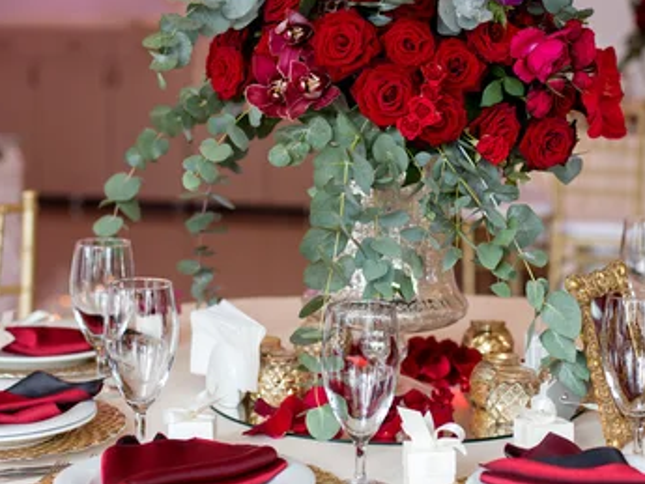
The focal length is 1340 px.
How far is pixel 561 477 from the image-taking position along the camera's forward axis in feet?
3.74

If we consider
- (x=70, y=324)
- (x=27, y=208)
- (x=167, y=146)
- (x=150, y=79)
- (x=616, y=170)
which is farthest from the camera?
(x=150, y=79)

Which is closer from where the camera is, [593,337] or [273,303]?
[593,337]

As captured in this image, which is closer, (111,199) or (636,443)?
(636,443)

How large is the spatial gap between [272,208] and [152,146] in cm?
842

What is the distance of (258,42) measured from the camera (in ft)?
5.02

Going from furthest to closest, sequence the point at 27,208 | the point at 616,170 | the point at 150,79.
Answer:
1. the point at 150,79
2. the point at 616,170
3. the point at 27,208

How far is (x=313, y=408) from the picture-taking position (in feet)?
4.76

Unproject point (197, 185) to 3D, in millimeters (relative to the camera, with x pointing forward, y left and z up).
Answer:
(1624, 151, 68)

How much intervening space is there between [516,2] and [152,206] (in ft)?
29.7

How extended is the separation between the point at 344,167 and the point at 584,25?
1.13 feet

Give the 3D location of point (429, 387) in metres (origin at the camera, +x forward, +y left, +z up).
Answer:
(1.70, -0.14, -0.19)

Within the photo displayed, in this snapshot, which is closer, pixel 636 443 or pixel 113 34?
pixel 636 443

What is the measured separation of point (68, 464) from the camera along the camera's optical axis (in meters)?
1.40

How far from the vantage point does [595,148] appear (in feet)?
16.7

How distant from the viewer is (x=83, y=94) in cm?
1069

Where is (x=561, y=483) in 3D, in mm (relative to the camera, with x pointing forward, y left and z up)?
(1141, -206, -208)

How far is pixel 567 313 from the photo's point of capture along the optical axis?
4.60 feet

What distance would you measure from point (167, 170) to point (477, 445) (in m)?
9.02

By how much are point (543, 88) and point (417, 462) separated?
45 centimetres

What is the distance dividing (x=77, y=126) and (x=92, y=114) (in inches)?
6.4

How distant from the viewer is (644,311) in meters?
1.26

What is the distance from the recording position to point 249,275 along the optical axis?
7.07 meters
